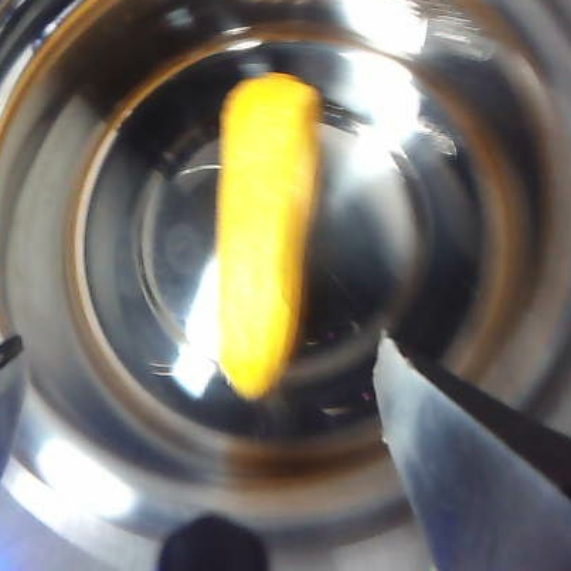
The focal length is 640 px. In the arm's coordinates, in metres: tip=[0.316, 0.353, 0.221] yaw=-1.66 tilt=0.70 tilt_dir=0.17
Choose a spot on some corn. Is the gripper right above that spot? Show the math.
Corn: pixel (265, 231)
Going straight down, the gripper lands at: (279, 399)
Offset right in the image: about 0.004 m
Offset up in the image: about 0.058 m
Image right, in the arm's axes = (cos(yaw), sin(yaw)) = (cos(-1.66), sin(-1.66)) = (-0.089, -0.996)
Image up, in the arm's axes = (-sin(yaw), cos(yaw)) = (0.996, -0.089)
Move = offset right * image right + offset up * image up = 0.004 * (-0.089, -0.996) + 0.058 * (0.996, -0.089) = (0.057, -0.009) m
New position = tip + move = (0.316, 0.353) + (0.057, -0.009) = (0.373, 0.344) m
Length of the move = sqrt(0.057^2 + (-0.009)^2) = 0.058 m
Lined up (within 0.02 m)? 0.058 >= 0.02, so no
